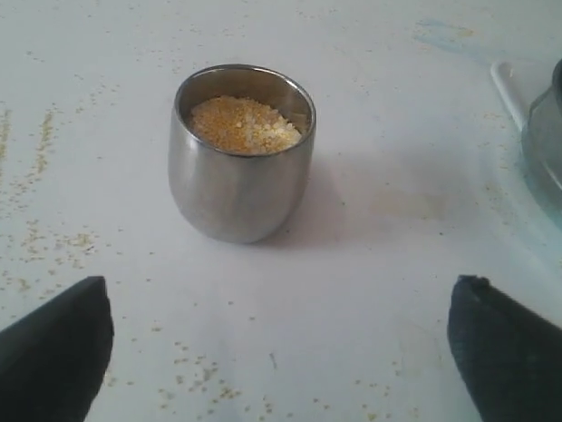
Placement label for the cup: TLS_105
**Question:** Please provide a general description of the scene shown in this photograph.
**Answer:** A rounded metal cup holding yellowish and whitish granules stands on a pale surface, with similar granules scattered around it. A grey, rounded object and a pale, rod-like item are partly visible at the right edge. Two dark gripper fingers extend into the view from the lower left and lower right.

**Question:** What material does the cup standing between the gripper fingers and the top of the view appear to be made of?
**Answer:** The cup appears to be made of metal, likely steel.

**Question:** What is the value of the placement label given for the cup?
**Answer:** The placement label given for the cup is TLS_105.

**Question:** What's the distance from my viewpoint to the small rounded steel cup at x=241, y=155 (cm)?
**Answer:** about 19.0 centimeters

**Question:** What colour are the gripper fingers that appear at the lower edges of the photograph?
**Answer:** The gripper fingers are black.

